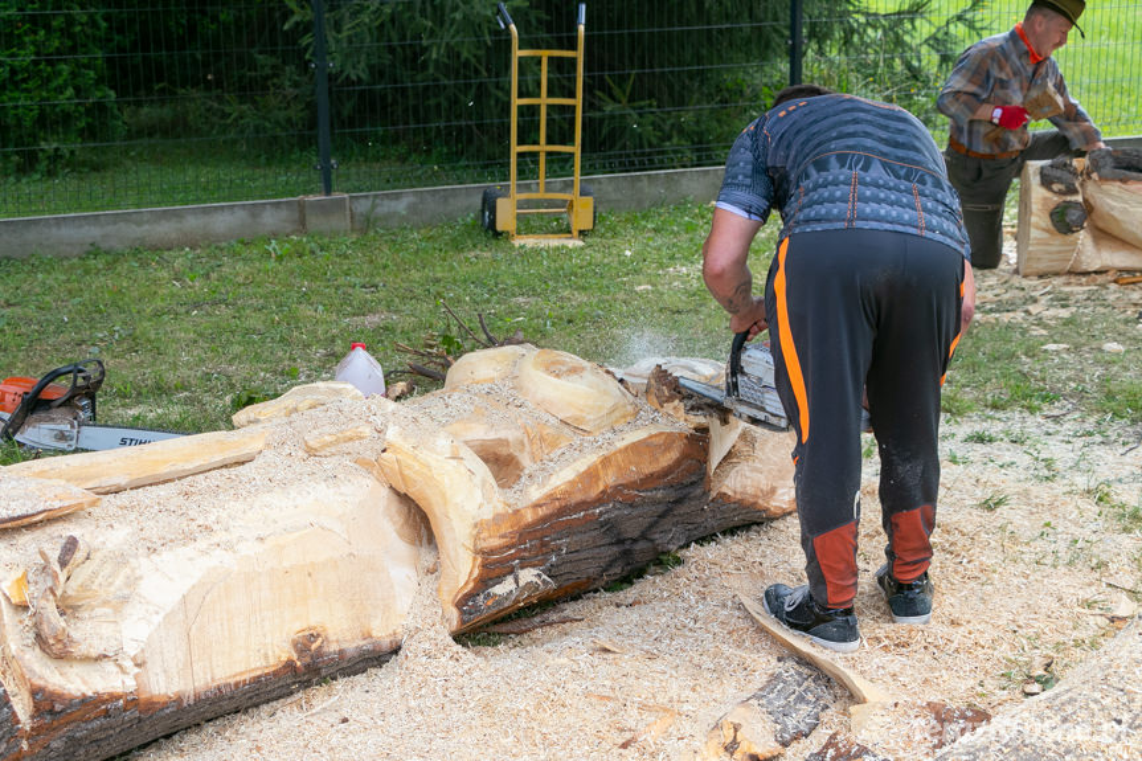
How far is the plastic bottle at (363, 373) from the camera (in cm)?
431.6
